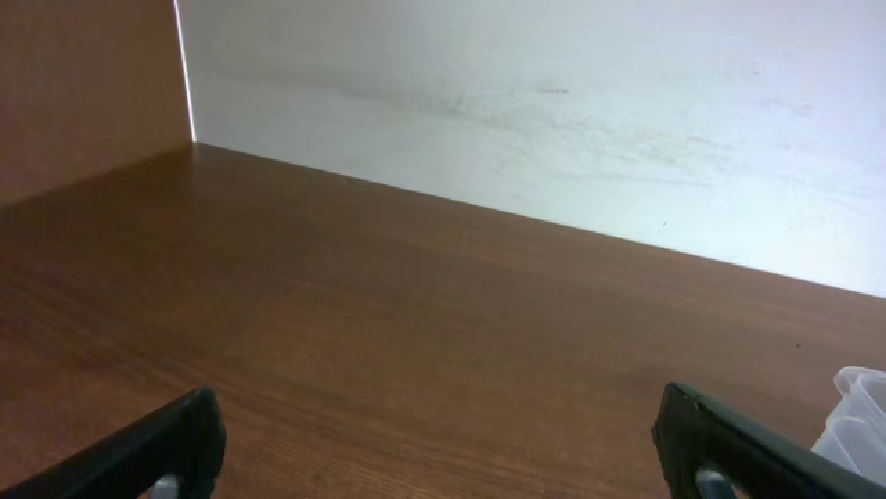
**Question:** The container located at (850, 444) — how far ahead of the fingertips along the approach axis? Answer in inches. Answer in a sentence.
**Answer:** For the fingertips to be even with the container located at (850, 444), the arm must advance 3.9 in.

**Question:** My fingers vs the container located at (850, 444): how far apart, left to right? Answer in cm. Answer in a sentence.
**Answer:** The horizontal offset in the image from the tool tip to the container located at (850, 444) is 21.7 cm to the right.

